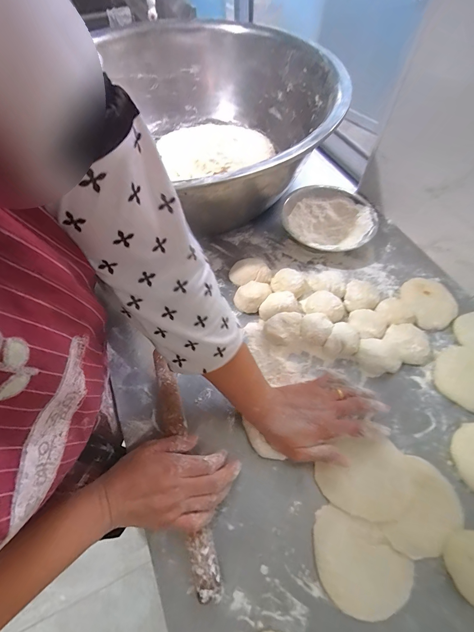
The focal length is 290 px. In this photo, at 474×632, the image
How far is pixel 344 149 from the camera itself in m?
0.83

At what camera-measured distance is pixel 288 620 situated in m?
0.30

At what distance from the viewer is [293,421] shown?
355 millimetres

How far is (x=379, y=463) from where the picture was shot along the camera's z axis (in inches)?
14.09

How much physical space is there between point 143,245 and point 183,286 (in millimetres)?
51

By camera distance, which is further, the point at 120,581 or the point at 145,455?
the point at 120,581

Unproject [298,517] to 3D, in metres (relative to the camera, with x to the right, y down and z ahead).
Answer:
(0.072, 0.238, 0.339)

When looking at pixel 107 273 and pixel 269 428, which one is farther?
pixel 269 428

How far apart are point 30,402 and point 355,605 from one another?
14.59 inches

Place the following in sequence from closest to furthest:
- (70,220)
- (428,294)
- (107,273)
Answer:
(70,220), (107,273), (428,294)

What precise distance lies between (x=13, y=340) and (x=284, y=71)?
0.80m

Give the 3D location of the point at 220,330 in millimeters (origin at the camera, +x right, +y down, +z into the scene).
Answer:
(-17, 14, 293)

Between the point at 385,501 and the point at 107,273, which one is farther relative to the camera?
the point at 385,501

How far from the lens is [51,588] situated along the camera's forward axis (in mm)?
912

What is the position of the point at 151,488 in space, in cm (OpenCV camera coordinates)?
(-9.2, 18.5, 30.9)

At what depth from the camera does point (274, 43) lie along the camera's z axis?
0.66 m

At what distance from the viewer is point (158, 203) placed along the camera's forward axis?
0.21 metres

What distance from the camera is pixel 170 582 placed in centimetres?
31.3

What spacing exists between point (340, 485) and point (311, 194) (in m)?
0.51

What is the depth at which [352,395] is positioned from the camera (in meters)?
0.37

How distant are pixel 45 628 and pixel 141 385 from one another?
1.04 m

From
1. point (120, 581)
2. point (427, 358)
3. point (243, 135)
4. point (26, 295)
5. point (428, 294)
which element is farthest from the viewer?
point (120, 581)

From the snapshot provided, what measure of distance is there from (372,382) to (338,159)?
0.76 meters
